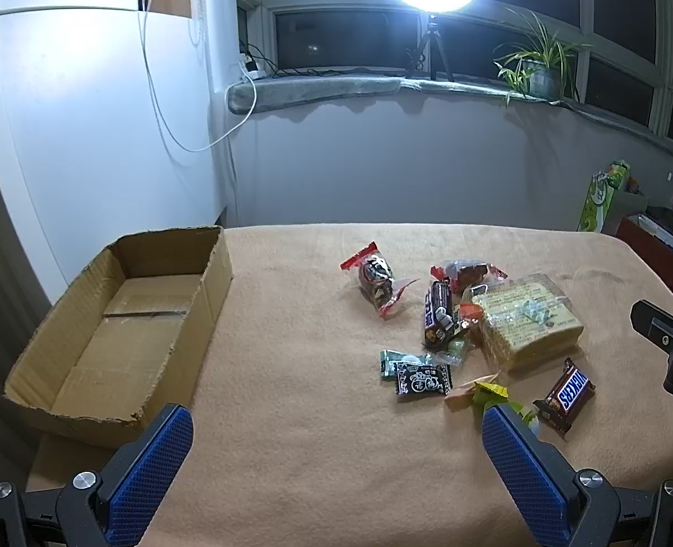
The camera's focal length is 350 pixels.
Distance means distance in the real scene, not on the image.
What is the distance between the spot at (x=405, y=183) and the spot at (x=586, y=101), measured point to point?
1407 mm

Find the distance between the spot at (x=576, y=138) and the camera.
781 mm

If I'm looking through this camera, how far away is the spot at (x=486, y=380)?
268 mm

How far would I have to move to get from the spot at (x=630, y=218) to the spot at (x=597, y=419) in a straight line?
842 mm

Pick the nearer of the spot at (x=586, y=101) and the spot at (x=405, y=183).
the spot at (x=405, y=183)

Give me the depth of the spot at (x=204, y=510).
181 mm

How much distance separates the camera from the spot at (x=597, y=419)?
219 mm

